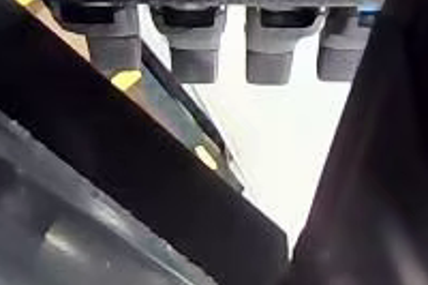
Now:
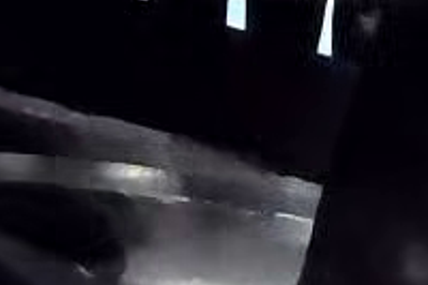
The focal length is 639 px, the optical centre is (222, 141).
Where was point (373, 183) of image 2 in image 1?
on the gripper
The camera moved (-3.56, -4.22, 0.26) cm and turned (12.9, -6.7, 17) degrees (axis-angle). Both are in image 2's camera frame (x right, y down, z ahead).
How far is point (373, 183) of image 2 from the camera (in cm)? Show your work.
Match in image 1: it moves with the camera, so can't triangulate
Depth ~ 6.4 cm
